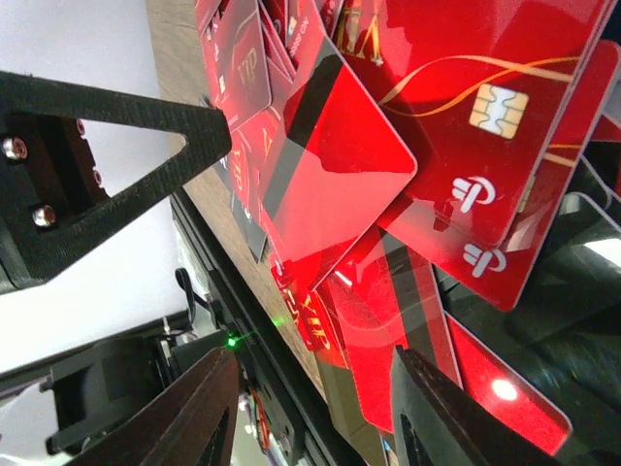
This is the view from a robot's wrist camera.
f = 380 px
[request] The thin credit card at pixel (495,272) on the left side of the tool?
[reply] no
[request] What lateral offset do the fingertips have to make up to be aligned with the red VIP card at pixel (473,80)? In mm, please.
[reply] right: 33 millimeters
[request] The red VIP card at pixel (473,80) — how far ahead of the fingertips along the approach axis? In mm, please.
[reply] around 14 millimeters
[request] What up/down adjustment of the end effector, in its own frame, centers it on the thin credit card at pixel (495,272)? In mm, please.
[reply] up: 27 millimeters
